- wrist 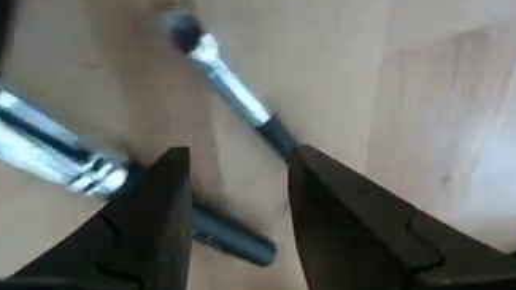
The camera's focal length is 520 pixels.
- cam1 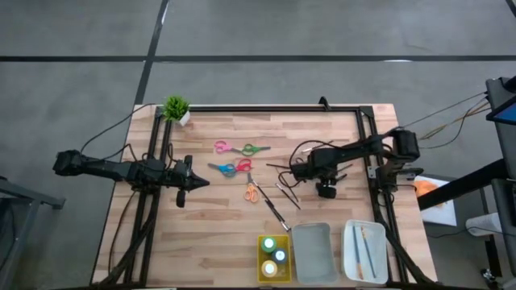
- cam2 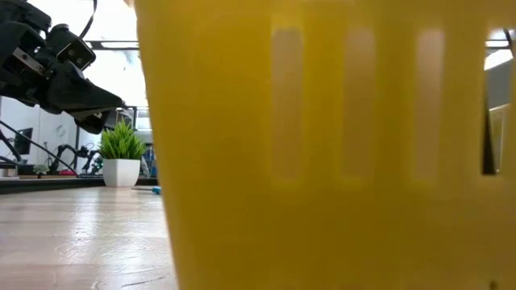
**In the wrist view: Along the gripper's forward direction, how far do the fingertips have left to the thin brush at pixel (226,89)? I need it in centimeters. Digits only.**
2.4

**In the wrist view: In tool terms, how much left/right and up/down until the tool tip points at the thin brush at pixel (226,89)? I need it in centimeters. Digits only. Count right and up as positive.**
[-0.5, 1.1]

